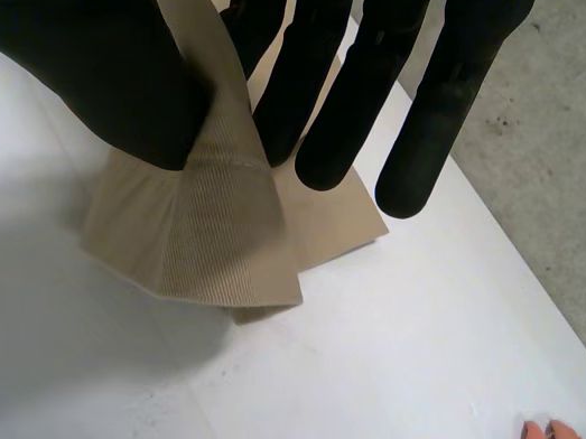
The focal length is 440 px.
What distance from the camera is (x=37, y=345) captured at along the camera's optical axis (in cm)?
12.9

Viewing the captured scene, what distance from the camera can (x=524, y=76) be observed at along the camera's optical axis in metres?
0.560

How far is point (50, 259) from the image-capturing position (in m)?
0.144

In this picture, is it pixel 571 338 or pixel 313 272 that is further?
pixel 571 338

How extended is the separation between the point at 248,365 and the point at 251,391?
0.033ft

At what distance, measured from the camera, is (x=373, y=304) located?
0.268m

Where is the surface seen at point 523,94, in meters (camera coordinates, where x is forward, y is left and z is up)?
(0.565, -0.290, 0.158)

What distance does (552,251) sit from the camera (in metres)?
0.588

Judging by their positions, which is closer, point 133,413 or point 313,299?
point 133,413

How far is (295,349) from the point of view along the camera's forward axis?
204 millimetres

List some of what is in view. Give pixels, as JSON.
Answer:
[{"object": "beige hem", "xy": [203, 241]}]

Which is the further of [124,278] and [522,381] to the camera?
[522,381]

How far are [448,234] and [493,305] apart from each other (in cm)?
7.4

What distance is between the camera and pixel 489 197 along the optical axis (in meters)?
0.614

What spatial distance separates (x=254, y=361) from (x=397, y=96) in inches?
19.87

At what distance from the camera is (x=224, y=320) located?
184 millimetres

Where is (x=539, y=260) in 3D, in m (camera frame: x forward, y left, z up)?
(0.599, -0.322, -0.053)

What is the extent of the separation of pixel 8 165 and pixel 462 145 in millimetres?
578
